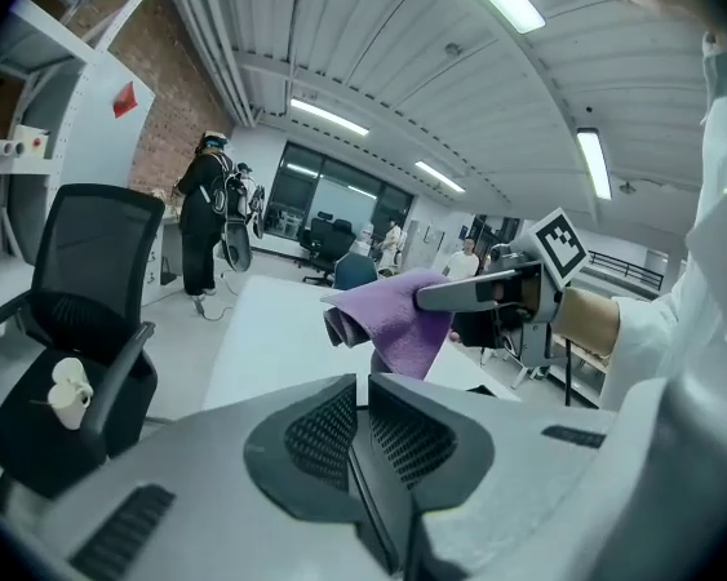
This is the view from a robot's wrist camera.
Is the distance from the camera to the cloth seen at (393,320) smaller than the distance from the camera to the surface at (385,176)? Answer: yes
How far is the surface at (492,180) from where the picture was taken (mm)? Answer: 3043 millimetres
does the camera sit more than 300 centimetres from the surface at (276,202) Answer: yes
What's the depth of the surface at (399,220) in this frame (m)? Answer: 5.111 metres
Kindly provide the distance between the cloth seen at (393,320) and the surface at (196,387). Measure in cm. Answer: 141.1 centimetres
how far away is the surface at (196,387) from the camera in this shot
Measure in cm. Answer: 92.5 centimetres
